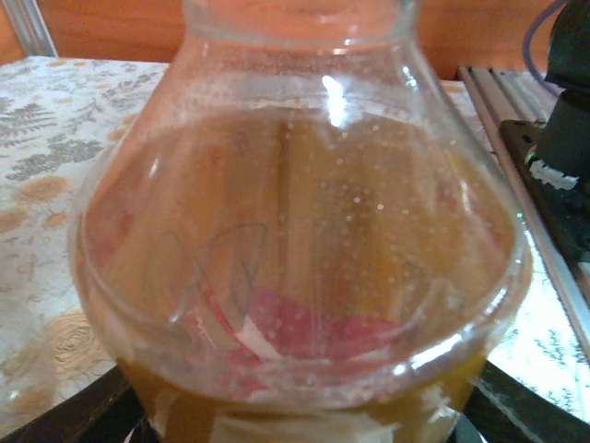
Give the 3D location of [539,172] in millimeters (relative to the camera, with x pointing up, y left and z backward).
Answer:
(39, -197, -287)

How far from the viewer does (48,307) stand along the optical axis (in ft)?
0.67

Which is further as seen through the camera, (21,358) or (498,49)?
(498,49)

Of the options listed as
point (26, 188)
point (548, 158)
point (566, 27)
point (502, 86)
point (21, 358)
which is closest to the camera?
point (21, 358)

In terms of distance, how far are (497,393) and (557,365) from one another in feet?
0.51

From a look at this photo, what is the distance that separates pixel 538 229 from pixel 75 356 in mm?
302

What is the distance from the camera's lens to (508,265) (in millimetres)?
245

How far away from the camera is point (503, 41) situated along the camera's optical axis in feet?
1.68

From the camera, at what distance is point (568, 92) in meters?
0.26

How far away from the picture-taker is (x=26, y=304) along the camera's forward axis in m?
0.21

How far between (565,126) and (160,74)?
500 mm

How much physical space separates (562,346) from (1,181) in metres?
0.42

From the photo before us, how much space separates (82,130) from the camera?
38.6cm

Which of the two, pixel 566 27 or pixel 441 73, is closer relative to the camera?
pixel 566 27

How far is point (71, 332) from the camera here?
0.19 m

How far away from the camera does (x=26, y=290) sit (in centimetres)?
21.5

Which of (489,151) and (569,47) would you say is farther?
(489,151)

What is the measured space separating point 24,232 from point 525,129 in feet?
1.48

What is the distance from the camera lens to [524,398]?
0.06 meters

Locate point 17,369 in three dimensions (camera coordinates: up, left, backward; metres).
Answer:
(-0.074, 0.137, -0.176)

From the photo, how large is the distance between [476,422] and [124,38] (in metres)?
0.71

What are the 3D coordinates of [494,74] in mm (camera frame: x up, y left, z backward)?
(213, -289, -518)

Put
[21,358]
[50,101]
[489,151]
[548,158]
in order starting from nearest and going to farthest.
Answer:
[21,358] → [548,158] → [489,151] → [50,101]
